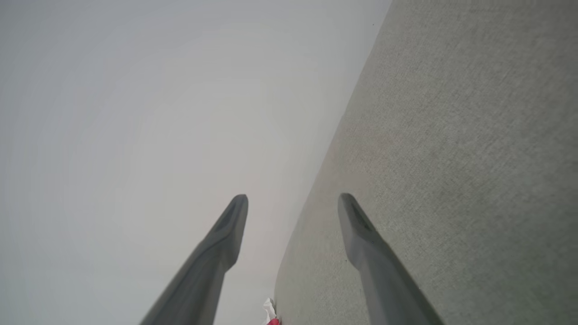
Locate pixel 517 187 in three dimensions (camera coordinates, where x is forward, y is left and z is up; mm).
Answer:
(115, -124, -14)

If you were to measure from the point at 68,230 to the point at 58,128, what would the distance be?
321 mm

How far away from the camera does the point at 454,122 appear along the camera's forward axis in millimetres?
158

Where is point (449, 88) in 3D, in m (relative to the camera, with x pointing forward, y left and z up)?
(0.167, -0.123, 0.056)

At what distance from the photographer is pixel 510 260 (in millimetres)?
113

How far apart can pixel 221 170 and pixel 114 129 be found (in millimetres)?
263

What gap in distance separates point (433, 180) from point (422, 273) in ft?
0.23

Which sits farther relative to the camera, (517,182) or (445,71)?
(445,71)

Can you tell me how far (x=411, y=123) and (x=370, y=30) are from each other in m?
0.39

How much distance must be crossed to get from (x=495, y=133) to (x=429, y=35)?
0.12 metres

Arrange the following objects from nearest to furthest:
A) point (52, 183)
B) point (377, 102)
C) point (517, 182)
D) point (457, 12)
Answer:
point (517, 182), point (457, 12), point (377, 102), point (52, 183)

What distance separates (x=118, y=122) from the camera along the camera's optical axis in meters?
0.50

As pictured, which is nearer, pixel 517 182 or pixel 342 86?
pixel 517 182

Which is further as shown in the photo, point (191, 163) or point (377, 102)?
point (191, 163)

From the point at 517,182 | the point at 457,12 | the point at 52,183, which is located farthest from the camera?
the point at 52,183

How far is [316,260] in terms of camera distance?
353 millimetres

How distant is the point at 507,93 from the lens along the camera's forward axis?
0.414 feet

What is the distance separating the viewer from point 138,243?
673 millimetres

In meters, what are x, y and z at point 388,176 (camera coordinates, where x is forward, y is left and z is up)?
(0.217, -0.098, -0.015)

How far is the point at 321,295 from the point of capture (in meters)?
0.32

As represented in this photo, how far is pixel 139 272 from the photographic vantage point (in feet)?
2.41

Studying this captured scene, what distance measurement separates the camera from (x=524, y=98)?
0.12m

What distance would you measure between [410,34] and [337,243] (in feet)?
0.85
